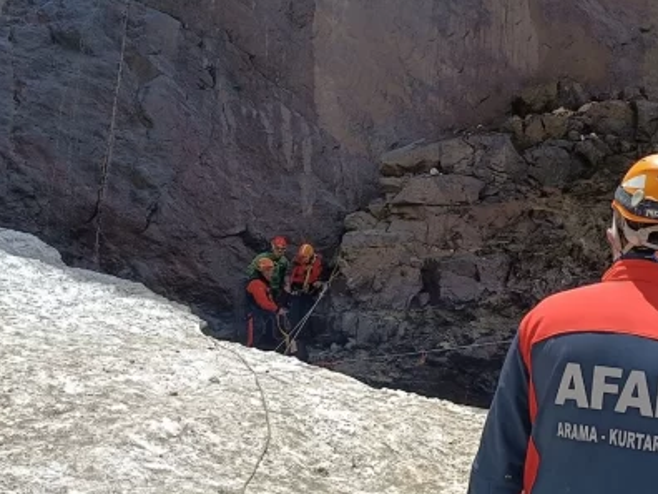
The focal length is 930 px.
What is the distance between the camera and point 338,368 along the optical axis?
390 inches

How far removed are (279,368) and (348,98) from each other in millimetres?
7575

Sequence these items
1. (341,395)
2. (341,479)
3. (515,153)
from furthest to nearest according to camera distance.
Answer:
1. (515,153)
2. (341,395)
3. (341,479)

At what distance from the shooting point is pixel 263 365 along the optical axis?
455 centimetres

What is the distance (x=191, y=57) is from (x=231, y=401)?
27.3 feet

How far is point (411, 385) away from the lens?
978 centimetres

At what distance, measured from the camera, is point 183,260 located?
1125 centimetres

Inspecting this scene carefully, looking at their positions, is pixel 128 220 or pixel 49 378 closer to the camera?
pixel 49 378

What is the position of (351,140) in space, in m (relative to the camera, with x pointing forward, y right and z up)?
(11.69, 0.29, 1.34)

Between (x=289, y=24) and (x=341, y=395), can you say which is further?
(x=289, y=24)

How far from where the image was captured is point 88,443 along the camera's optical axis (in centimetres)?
334

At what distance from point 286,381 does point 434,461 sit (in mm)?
857

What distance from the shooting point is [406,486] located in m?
3.61

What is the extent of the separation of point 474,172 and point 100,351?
735 cm

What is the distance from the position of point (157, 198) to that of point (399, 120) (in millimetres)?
3137

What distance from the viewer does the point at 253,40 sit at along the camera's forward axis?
11667 millimetres

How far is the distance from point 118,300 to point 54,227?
5135 millimetres

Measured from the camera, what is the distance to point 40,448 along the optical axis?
325 cm

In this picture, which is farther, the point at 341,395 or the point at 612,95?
the point at 612,95

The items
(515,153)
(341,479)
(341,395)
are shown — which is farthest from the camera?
(515,153)

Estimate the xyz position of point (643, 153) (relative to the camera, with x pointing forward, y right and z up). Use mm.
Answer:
(10733, 3710, 1099)

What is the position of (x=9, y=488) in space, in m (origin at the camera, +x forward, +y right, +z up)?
(2.97, -1.01, -0.76)

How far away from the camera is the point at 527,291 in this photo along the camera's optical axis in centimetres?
1024
